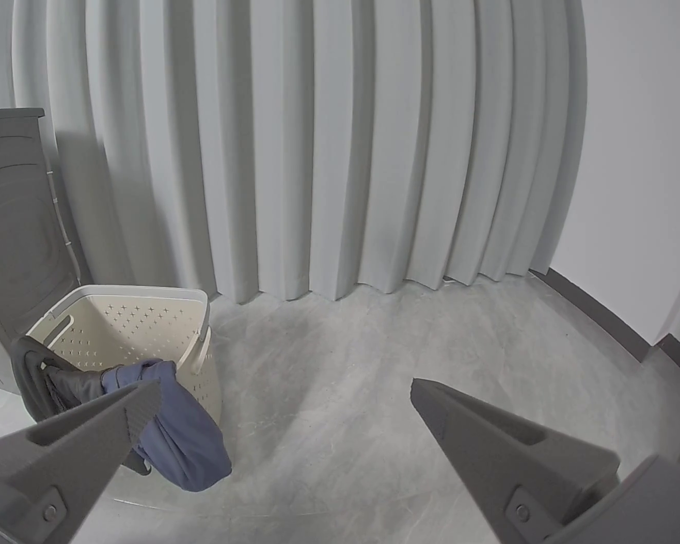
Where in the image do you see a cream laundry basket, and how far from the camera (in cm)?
(124, 300), 50.8 cm

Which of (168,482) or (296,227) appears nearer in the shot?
(168,482)

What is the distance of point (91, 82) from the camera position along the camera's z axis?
1.735 feet

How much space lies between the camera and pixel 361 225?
106.8cm

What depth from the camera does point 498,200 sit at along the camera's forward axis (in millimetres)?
1140

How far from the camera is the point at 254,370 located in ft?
2.569

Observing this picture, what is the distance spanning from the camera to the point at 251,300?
1.088 meters

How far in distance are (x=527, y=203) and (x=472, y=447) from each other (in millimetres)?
1423

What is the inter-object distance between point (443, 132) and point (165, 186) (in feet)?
3.402

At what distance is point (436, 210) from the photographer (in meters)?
1.084

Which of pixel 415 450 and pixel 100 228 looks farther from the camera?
pixel 100 228

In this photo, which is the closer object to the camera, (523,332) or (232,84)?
(232,84)

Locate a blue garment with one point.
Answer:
(180,438)

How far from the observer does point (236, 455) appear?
0.542 meters

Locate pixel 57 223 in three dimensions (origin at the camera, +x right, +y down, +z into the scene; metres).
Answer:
(-0.877, -0.136, 0.543)

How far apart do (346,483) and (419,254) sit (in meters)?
0.920

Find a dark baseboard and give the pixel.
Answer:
(620, 325)

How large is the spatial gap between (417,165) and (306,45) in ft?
1.852

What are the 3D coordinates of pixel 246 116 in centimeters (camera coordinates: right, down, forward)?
(-29.0, -50.7, 75.2)

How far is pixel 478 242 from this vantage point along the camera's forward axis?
3.884 ft
